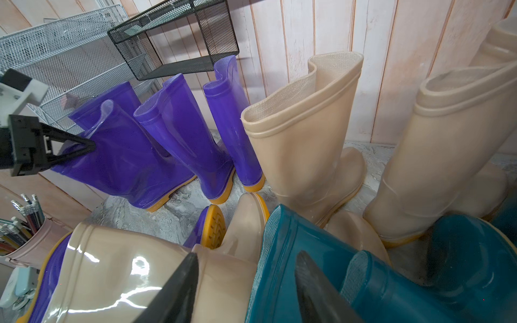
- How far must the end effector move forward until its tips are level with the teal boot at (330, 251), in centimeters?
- Roughly 5.6 cm
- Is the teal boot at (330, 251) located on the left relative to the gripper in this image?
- No
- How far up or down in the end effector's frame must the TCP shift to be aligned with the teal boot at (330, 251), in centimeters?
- Down: 6.4 cm
